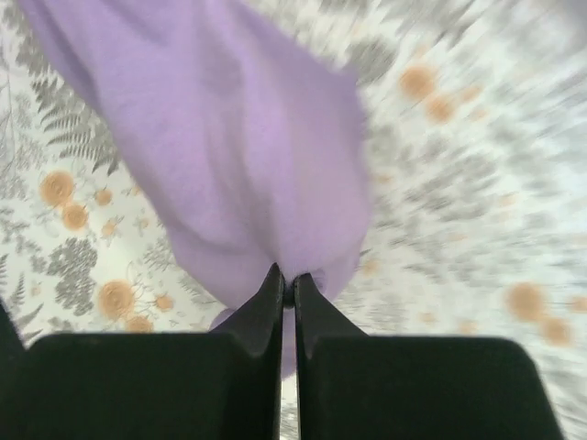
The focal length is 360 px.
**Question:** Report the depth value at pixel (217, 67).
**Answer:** About 6.9 in from the camera.

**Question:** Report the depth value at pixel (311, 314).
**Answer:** About 3.5 in from the camera.

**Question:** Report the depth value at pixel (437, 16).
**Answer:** About 16.4 in from the camera.

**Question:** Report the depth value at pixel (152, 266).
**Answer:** About 15.5 in from the camera.

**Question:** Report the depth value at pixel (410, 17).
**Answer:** About 16.4 in from the camera.

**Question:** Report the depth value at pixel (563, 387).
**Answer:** About 14.1 in from the camera.

